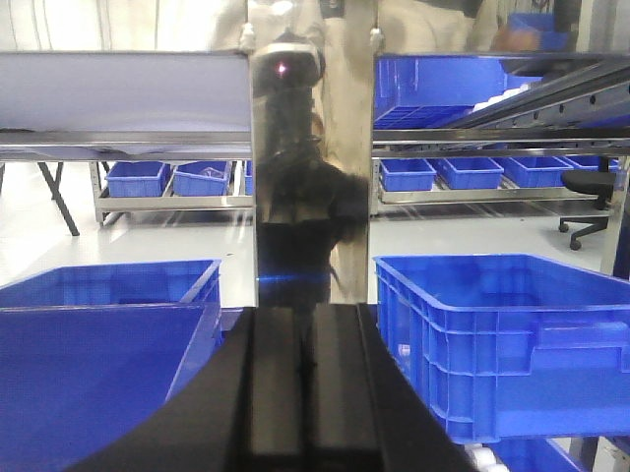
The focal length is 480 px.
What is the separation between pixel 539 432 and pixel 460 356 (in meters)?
0.124

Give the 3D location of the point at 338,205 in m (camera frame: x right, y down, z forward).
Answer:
(0.014, -0.004, 0.214)

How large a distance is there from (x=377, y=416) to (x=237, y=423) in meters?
0.022

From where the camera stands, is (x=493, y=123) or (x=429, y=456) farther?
(x=493, y=123)

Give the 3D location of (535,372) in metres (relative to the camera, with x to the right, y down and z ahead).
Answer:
(0.247, 0.172, 0.537)

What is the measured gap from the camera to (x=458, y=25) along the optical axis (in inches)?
8.88

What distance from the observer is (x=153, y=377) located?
534mm

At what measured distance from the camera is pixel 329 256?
0.209 metres

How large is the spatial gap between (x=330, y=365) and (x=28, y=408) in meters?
0.555

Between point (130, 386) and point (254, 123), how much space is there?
448mm

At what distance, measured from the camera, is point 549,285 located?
0.849 metres

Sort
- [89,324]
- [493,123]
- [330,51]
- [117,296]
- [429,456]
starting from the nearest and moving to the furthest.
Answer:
[429,456] → [330,51] → [89,324] → [493,123] → [117,296]

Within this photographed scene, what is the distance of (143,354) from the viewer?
50.0cm

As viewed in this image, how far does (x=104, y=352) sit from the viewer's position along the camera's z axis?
0.503 meters

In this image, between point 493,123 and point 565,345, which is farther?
point 493,123

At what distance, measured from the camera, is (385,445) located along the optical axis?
72 millimetres

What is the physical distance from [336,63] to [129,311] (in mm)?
374

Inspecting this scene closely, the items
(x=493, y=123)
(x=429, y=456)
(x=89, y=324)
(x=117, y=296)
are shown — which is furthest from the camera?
(x=117, y=296)

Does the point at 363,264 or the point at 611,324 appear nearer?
the point at 363,264

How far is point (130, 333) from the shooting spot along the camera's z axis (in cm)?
48.4

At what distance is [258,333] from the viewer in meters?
0.105

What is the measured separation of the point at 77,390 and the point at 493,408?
0.456m

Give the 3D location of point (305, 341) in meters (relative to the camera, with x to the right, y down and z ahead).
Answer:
(0.000, 0.026, 0.102)
